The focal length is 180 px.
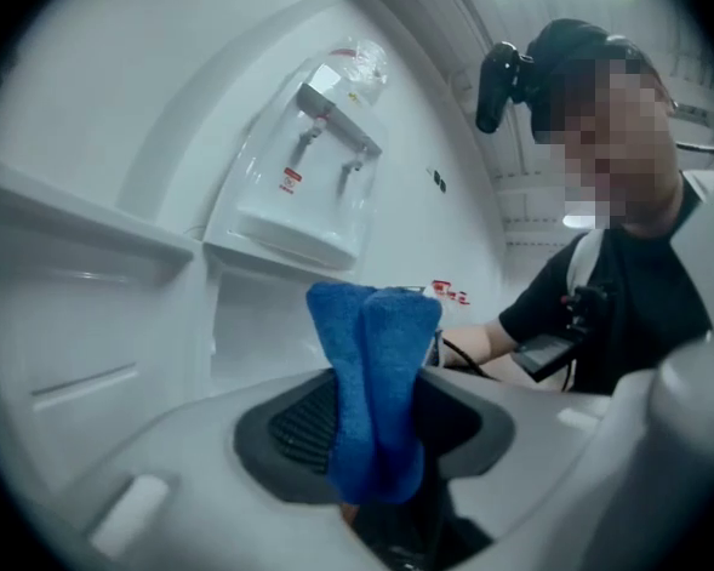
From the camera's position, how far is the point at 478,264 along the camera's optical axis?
1.894 metres

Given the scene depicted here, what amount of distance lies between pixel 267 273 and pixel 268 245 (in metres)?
0.057

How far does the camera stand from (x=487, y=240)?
218.0 centimetres

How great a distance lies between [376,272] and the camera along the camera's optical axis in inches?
32.88

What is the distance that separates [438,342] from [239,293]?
16.19 inches

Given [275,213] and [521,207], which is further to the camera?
[521,207]

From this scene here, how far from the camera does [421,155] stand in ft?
3.343

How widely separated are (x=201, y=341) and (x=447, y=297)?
1024 mm

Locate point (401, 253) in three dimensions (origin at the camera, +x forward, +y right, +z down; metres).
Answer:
(0.947, 0.239, -0.168)

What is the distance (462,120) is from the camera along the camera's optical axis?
153.1cm

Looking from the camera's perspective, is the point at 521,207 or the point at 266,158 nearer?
the point at 266,158

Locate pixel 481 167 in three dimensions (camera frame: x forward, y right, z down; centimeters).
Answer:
(199.1, 176.0, -166.0)

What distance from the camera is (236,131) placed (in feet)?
1.245

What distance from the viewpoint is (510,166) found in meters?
1.820

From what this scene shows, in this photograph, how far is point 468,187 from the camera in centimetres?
161.3

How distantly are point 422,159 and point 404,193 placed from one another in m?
0.388

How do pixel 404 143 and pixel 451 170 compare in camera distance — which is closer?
pixel 404 143
